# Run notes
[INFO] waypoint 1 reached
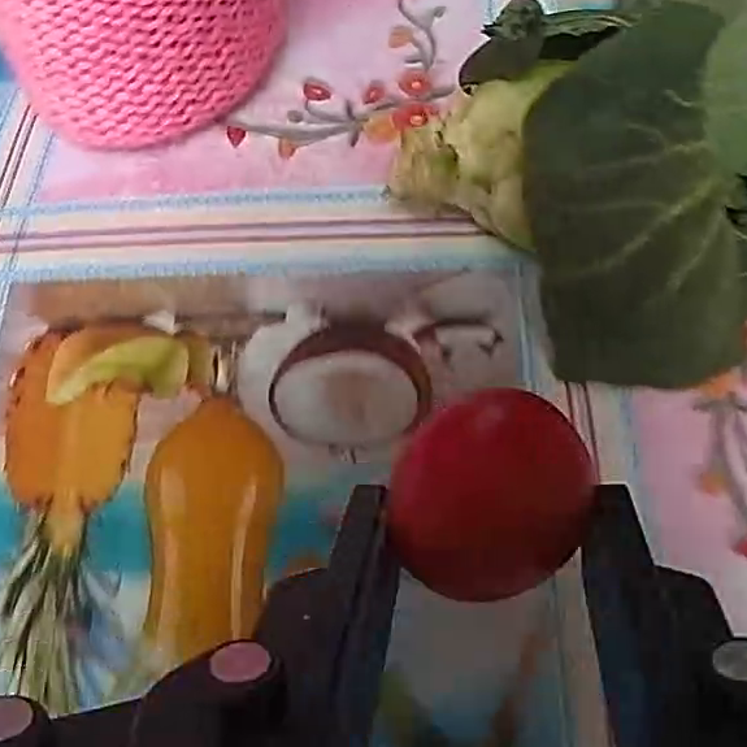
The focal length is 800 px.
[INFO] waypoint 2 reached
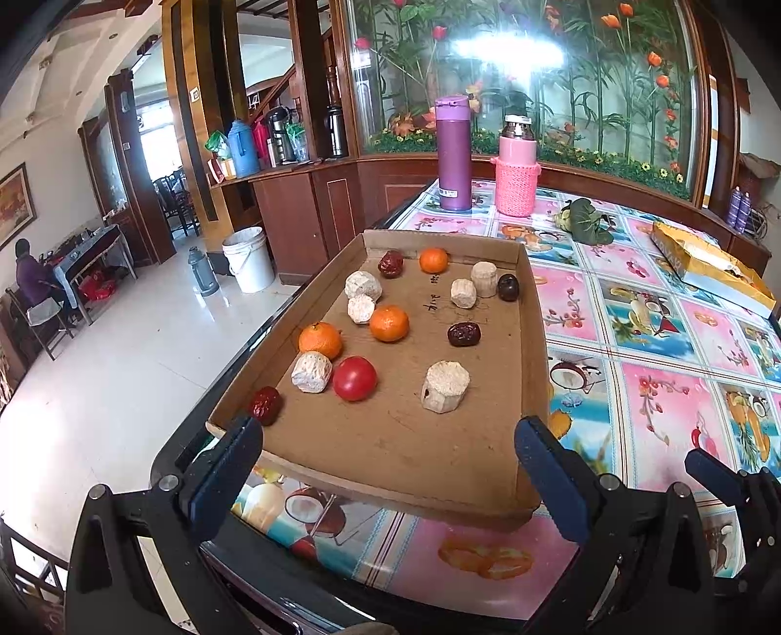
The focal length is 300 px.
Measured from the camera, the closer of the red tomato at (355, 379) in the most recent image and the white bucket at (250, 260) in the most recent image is the red tomato.
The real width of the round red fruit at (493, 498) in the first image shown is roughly 32 millimeters.
